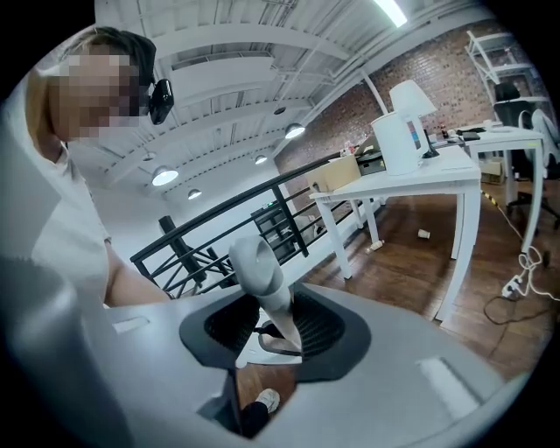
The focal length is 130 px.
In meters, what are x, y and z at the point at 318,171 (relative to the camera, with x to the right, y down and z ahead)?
(0.235, -0.258, 0.677)

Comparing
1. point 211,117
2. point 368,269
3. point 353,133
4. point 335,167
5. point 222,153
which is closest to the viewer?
point 335,167

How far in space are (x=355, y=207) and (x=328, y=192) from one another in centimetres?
98.8

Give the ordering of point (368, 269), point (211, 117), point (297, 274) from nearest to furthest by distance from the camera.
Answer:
point (368, 269)
point (297, 274)
point (211, 117)

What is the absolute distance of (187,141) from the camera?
262.4 cm

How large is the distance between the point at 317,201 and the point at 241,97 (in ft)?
9.650

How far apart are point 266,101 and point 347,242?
3518 mm

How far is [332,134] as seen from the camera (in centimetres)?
320.8

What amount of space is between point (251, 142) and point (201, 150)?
1725 mm

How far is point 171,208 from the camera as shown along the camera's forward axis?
170.02 inches

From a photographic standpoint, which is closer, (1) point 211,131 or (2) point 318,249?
(2) point 318,249

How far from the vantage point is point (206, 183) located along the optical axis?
478.2 centimetres

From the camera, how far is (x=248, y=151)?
5.127 metres

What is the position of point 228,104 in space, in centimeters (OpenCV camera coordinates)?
(-99.2, -243.6, 219.6)

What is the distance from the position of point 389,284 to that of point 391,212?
48.79 inches

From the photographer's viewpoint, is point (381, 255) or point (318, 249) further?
point (318, 249)

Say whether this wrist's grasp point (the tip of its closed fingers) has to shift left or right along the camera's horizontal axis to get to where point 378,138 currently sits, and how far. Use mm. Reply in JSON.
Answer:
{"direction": "right", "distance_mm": 427}

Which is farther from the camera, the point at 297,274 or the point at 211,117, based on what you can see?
the point at 211,117

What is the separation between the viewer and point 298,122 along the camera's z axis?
389.7 cm

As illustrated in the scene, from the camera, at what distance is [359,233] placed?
59.31 inches

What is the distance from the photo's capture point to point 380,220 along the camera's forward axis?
1504mm

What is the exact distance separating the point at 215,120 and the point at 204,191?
3.125 m

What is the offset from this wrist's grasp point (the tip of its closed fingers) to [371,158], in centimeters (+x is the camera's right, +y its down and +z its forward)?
(52.0, -37.7, 47.5)

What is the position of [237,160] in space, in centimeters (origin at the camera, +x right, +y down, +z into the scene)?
(-161.0, -248.7, 521.4)

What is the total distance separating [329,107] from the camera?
279.1 cm

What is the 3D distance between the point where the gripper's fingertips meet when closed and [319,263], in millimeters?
1436

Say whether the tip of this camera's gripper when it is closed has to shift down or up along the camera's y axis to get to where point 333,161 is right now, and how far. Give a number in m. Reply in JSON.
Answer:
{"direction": "up", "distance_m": 0.362}
